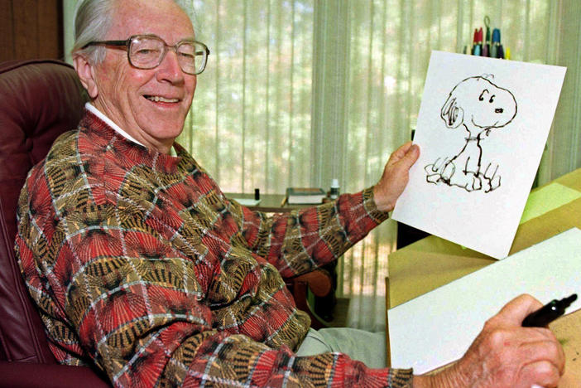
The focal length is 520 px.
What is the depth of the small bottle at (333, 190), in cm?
240.6
